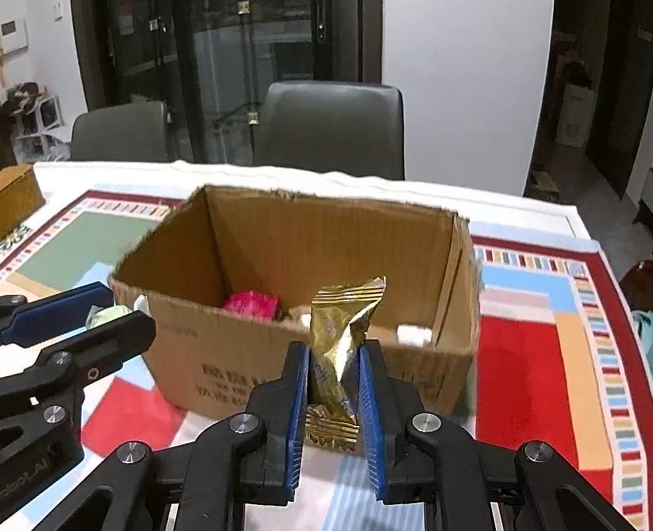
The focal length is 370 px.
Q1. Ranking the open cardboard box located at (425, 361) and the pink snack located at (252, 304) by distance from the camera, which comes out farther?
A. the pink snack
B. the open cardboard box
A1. A

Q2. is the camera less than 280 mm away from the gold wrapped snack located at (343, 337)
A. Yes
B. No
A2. A

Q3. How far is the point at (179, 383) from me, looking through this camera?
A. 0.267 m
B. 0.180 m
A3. A

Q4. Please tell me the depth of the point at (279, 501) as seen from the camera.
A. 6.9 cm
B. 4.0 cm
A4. A

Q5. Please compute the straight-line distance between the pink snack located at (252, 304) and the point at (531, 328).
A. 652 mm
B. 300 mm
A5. B

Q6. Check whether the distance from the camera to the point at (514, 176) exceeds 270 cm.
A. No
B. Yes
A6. A

